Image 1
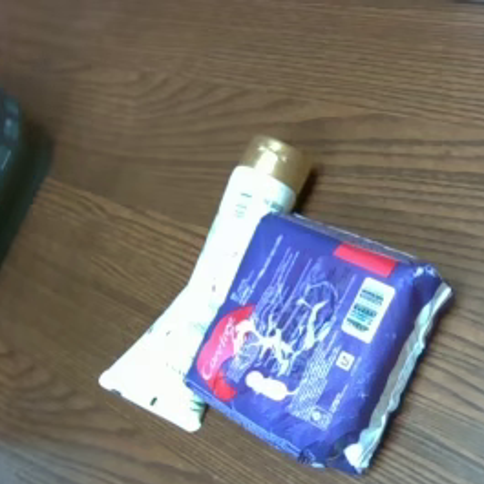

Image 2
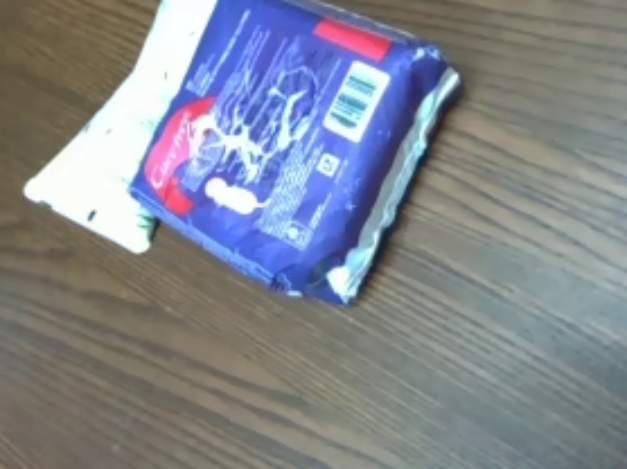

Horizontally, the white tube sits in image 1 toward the left.
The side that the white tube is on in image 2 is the left.
